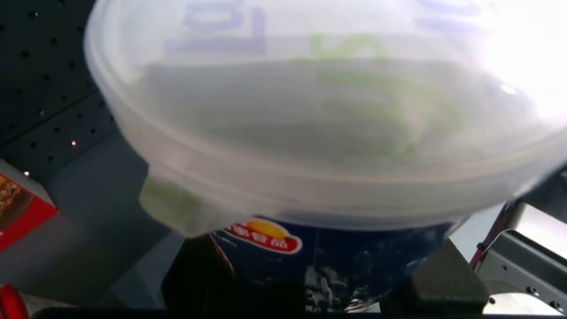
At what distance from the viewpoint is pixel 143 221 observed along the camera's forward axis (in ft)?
0.94

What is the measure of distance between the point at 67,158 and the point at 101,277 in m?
0.15

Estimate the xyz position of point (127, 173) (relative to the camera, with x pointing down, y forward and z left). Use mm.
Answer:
(10, 319, 170)

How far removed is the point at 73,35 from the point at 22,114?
0.288 ft

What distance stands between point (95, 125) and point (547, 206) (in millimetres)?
584

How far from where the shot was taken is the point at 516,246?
1.277 feet

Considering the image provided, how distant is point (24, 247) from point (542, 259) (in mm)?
581

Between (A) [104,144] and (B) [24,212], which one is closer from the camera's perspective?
(B) [24,212]

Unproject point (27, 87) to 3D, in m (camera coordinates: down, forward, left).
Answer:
(-0.069, 0.267, 0.232)

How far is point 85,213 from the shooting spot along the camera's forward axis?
29.3cm

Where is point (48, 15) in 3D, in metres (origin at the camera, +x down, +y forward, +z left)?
(-0.127, 0.252, 0.202)

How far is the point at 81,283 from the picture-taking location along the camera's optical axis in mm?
256

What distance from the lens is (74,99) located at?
0.30 m

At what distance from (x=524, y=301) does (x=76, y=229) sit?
50.2 centimetres

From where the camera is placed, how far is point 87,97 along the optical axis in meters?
0.31

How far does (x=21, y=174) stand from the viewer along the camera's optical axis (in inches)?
11.42

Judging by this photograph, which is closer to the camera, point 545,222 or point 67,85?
point 67,85

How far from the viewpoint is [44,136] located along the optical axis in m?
0.30

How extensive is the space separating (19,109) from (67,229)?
4.71 inches

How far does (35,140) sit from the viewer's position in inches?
11.55
